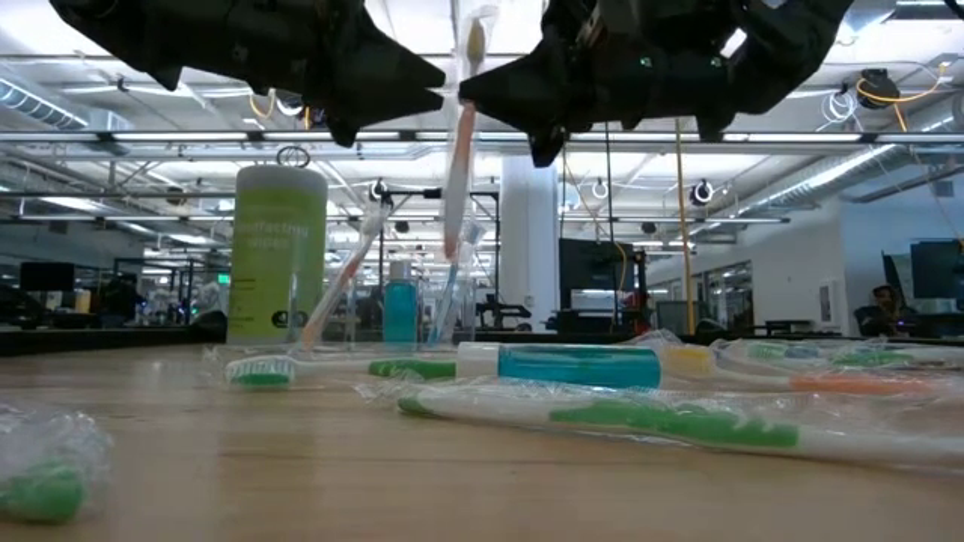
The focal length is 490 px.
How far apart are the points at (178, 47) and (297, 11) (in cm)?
13.5
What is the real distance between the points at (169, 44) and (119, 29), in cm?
4.0
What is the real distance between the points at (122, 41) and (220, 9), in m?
0.087
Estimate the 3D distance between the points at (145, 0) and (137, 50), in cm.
4.3
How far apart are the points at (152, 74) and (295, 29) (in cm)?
14.4
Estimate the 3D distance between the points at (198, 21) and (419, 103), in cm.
16.1
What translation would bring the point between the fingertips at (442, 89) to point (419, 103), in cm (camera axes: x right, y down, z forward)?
-1.9, 0.6, 1.3
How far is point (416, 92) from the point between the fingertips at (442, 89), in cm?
2.7
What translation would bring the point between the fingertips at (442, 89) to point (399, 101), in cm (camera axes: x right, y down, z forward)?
-3.5, 0.4, 1.5
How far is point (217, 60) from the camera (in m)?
0.356
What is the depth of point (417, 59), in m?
0.353
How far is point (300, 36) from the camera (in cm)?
29.6
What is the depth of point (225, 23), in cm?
34.3
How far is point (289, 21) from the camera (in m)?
0.284
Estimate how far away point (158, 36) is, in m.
0.349
